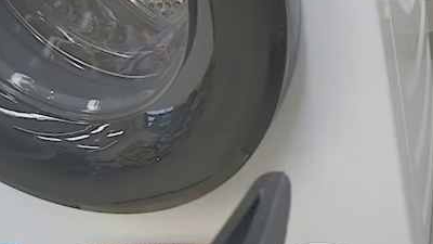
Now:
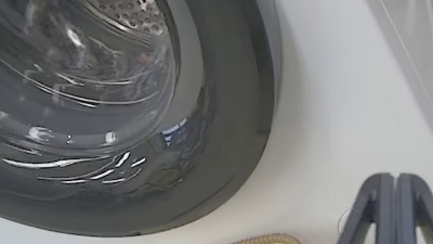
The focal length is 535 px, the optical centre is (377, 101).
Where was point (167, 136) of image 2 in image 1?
[151, 116]
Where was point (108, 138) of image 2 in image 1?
[91, 105]
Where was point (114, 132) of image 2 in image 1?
[98, 101]
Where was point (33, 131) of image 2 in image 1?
[15, 77]
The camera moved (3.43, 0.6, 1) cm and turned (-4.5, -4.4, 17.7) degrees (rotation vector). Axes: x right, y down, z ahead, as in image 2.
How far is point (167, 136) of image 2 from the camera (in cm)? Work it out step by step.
Match in image 1: (151, 116)
Lens distortion: small
With the camera's turn undone = (151, 116) rotated by (4.5, 4.4, -17.7) degrees = (206, 134)
Shift in x = 206 − 167 = 39 px
Pixels from centre = 206 − 377 = -171 px
Depth = (focal length × move right − pixels from centre × move ahead) / shift = (535 × 3.43 − (-171) × 1) / 39 = (1835.05 − (-171)) / 39 = 2006.05 / 39 = 51.4 cm
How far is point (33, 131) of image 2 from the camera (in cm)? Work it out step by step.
Match in image 1: (15, 77)
Lens distortion: too large to triangulate
Depth by eye ≈ 56.1 cm
